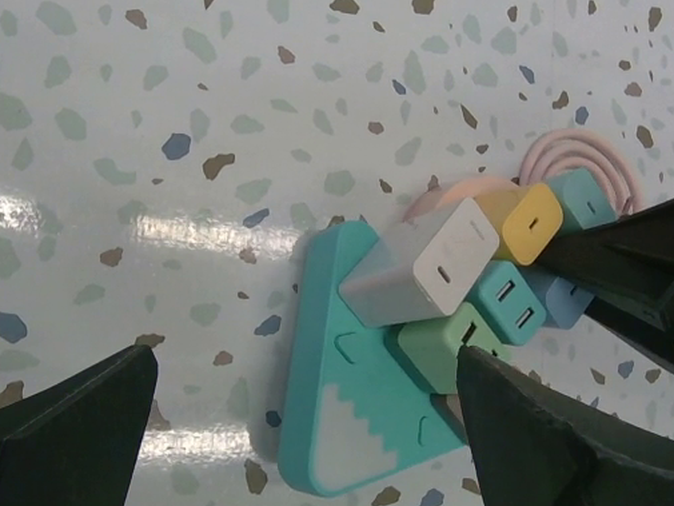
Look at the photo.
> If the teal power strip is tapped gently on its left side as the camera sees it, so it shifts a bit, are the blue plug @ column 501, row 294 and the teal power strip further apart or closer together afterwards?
closer together
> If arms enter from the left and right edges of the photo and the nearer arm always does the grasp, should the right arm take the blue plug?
yes
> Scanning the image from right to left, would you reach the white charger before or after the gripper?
before
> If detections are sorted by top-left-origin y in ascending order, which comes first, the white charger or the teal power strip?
the white charger
